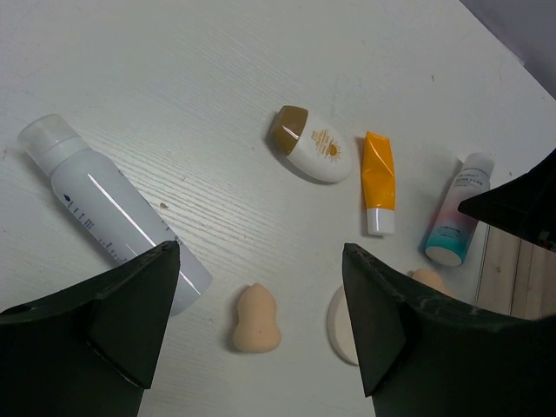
To list the pink-white-blue bottle at pixel (450, 236) ahead of the white cap at pixel (49, 139) when naming things across the image from one edge to the other, which edge, left or right, do you begin at?
[A] right
[B] left
[A] right

Between the pink-white-blue bottle at pixel (450, 236) and the image centre, which has the smaller pixel x-coordinate, the object or the centre?
[A] the object
[B] the centre
[B] the centre

Would packing the white cap at pixel (49, 139) away shrink the tally of items left of the gripper in the camera's view?
[A] no
[B] yes
[B] yes

If a photographer sorted just the white cap at pixel (49, 139) and the pink-white-blue bottle at pixel (450, 236) into near and far layers, would the pink-white-blue bottle at pixel (450, 236) go in the foreground or the background?
[A] the background
[B] the foreground
[A] the background

In a y-up frame laid over the photo, is the y component of the offset vector from the white cap at pixel (49, 139) toward the pink-white-blue bottle at pixel (450, 236) negative or positive?
[A] positive
[B] negative
[B] negative

